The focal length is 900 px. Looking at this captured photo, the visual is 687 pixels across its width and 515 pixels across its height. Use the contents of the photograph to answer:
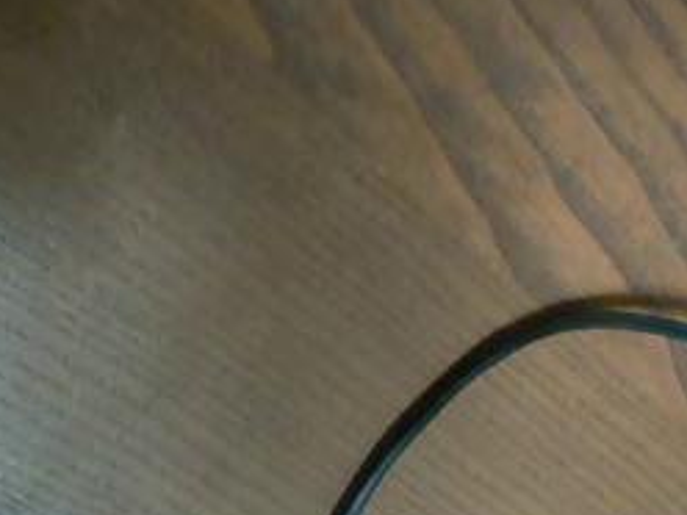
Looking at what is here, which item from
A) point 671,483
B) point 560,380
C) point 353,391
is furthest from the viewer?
point 671,483

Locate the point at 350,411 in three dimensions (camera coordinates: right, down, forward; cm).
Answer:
(0.1, 3.6, 21.3)

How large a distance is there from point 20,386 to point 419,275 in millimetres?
91

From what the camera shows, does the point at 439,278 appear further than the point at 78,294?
Yes

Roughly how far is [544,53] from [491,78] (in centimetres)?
1.3

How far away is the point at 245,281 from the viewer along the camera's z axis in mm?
193

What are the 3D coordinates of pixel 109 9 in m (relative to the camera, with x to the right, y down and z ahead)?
(-0.044, -0.046, 0.166)

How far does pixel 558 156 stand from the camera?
0.211 meters

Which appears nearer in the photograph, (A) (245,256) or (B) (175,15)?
(B) (175,15)

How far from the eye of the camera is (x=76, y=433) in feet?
0.622

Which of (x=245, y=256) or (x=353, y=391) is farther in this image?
(x=353, y=391)

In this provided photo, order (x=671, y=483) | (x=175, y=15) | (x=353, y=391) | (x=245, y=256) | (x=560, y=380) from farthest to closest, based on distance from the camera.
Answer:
1. (x=671, y=483)
2. (x=560, y=380)
3. (x=353, y=391)
4. (x=245, y=256)
5. (x=175, y=15)

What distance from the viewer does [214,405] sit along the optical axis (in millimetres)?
199

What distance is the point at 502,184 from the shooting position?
0.208m

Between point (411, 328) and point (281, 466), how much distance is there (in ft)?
0.147

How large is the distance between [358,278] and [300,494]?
56 mm

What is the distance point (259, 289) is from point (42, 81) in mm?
62

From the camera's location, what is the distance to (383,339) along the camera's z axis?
0.210 meters

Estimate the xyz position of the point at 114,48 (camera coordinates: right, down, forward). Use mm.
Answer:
(-43, -39, 168)

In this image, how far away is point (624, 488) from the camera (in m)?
0.253

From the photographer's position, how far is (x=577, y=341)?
0.230 meters

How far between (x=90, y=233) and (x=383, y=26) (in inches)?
2.86

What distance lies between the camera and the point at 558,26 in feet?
0.658
